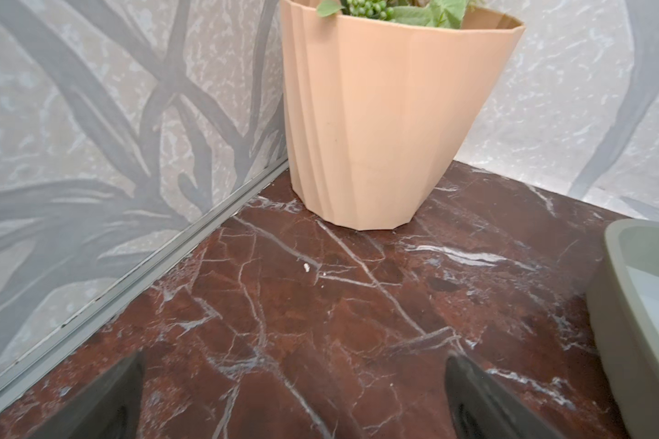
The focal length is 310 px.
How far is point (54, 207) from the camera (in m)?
0.238
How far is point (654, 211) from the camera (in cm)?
38.8
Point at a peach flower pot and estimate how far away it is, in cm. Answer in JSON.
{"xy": [378, 115], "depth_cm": 22.7}
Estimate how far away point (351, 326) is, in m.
0.238
